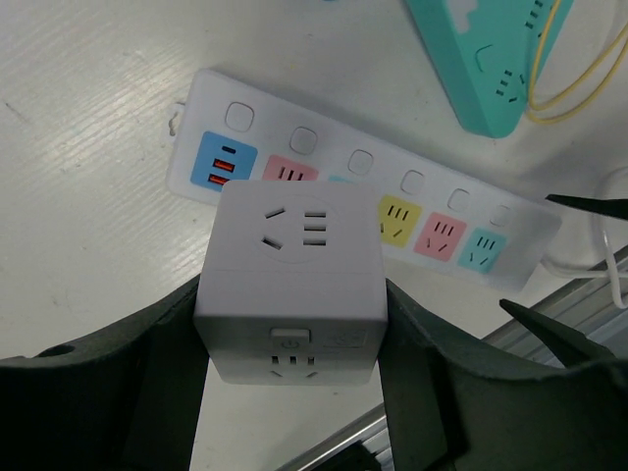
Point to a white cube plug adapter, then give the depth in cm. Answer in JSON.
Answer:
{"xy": [291, 285], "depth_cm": 11.6}

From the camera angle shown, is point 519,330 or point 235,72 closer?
point 235,72

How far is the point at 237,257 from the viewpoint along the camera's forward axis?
0.401ft

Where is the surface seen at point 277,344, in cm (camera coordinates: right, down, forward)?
(-1.1, 3.4, 12.1)

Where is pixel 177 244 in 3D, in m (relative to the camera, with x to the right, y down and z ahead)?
(-0.100, 0.005, 0.283)

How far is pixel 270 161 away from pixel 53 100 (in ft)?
0.45

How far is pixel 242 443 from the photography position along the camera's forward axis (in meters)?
0.37

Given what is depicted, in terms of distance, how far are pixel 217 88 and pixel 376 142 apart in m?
0.10

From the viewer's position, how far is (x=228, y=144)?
0.23 m

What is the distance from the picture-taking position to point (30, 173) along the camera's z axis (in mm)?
244

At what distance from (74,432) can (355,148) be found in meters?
0.22

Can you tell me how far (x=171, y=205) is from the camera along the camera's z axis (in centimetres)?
27.1

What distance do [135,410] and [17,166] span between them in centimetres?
23.6

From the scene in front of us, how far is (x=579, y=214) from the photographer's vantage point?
34.9cm

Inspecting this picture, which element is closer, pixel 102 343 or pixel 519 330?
pixel 102 343

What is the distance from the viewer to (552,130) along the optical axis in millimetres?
311

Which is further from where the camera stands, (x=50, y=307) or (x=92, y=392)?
(x=50, y=307)

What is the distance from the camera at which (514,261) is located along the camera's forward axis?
31.4cm
